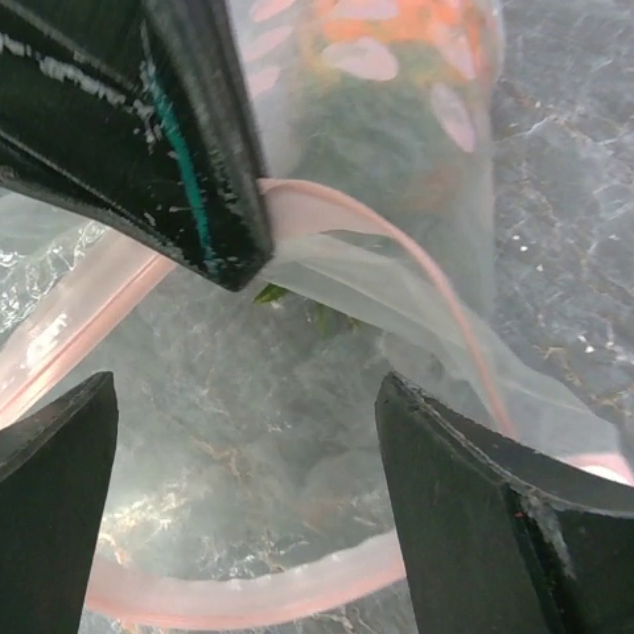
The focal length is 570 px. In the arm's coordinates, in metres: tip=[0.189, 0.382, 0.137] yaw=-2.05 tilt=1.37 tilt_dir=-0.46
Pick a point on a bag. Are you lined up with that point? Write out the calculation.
Bag: at (248, 505)
Going straight down, the gripper lands at: (246, 383)
Gap right in the image ≈ -0.016 m
Gap up in the image ≈ -0.009 m
Image right, in the arm's axes = (cos(yaw), sin(yaw)) = (cos(-2.05), sin(-2.05)) = (-0.461, -0.887)
Image up, in the arm's axes = (-sin(yaw), cos(yaw)) = (0.887, -0.461)
Move = gap right × image right + gap up × image up = -0.016 × (-0.461, -0.887) + (-0.009) × (0.887, -0.461) = (-0.001, 0.018) m
Goal = tip + move = (0.189, 0.382) + (-0.001, 0.018) = (0.188, 0.400) m
Length of the move = √((-0.001)² + 0.018²) = 0.018 m
Lined up (within 0.02 m)? 0.018 < 0.02, so yes
